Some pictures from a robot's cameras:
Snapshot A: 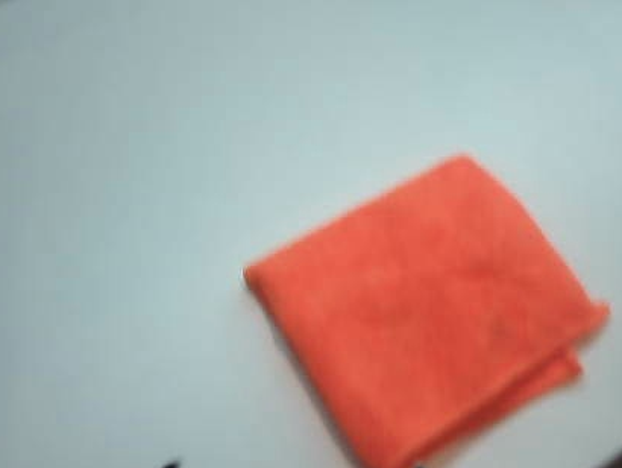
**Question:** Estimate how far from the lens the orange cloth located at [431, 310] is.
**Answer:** 371 mm.

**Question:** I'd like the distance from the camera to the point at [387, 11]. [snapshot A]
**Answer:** 539 mm.

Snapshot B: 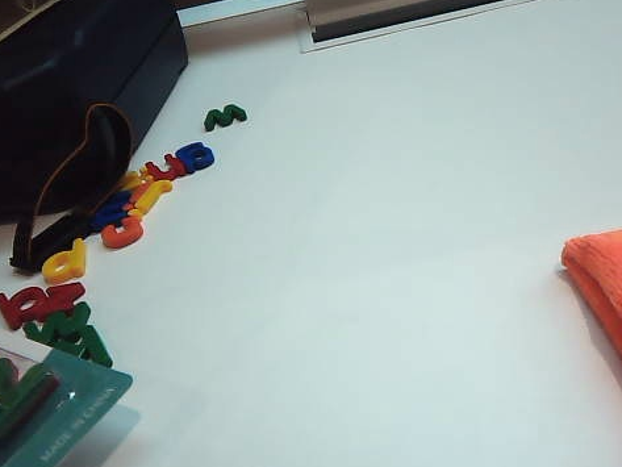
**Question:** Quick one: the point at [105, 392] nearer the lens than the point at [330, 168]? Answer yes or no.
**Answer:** Yes.

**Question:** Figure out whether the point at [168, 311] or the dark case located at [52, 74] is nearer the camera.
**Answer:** The point at [168, 311].

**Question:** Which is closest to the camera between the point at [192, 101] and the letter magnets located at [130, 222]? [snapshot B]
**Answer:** The letter magnets located at [130, 222].

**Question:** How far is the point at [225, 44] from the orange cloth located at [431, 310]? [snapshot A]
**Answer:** 281 mm.

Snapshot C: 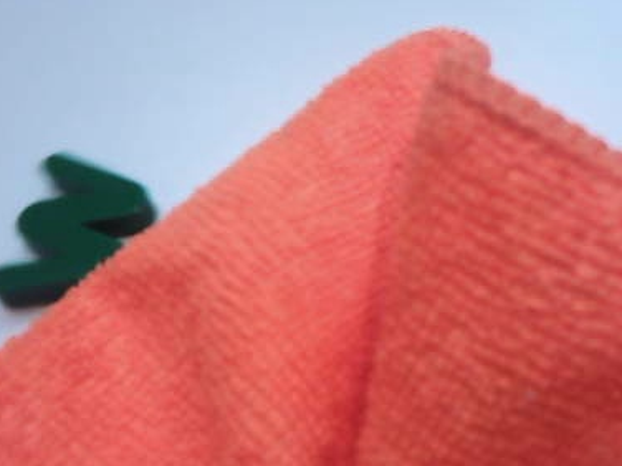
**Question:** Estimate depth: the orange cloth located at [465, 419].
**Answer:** 101 mm.

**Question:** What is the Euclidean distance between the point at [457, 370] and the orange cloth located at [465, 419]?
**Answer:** 7 mm.

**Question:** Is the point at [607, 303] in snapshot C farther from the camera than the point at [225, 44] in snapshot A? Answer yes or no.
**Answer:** No.

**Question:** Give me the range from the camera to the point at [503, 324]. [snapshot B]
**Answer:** 252 mm.

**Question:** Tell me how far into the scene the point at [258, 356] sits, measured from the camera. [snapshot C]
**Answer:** 108 mm.

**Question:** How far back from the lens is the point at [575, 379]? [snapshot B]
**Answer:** 222 mm.

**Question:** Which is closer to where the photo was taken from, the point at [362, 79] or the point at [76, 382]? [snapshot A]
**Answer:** The point at [76, 382].

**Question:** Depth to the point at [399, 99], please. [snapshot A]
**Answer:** 485 mm.

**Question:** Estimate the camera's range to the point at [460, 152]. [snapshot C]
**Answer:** 106 mm.

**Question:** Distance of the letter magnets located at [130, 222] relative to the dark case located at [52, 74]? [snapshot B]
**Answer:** 101 mm.

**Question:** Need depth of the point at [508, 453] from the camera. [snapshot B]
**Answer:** 205 mm.

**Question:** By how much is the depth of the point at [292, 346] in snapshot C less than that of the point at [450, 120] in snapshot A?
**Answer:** 361 mm.

